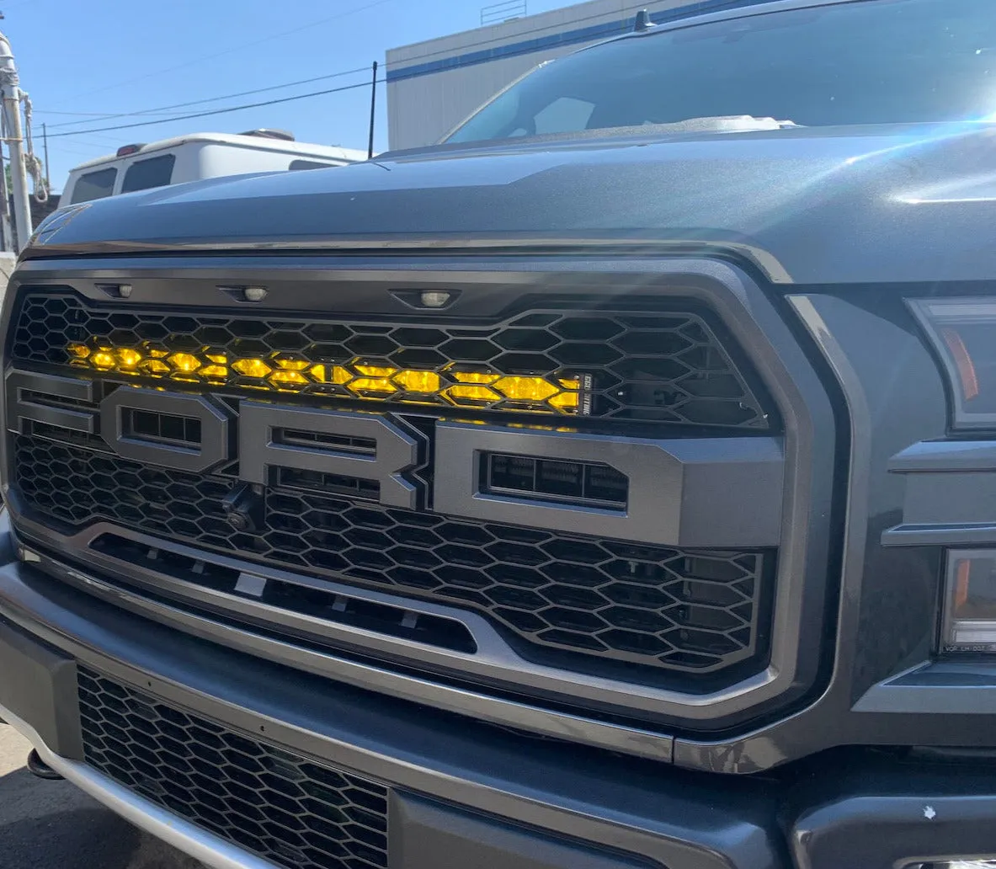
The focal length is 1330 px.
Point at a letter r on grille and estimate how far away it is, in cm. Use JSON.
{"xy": [328, 457], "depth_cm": 155.7}
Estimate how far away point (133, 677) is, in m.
1.709
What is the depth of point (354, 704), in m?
1.566
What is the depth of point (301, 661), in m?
1.615
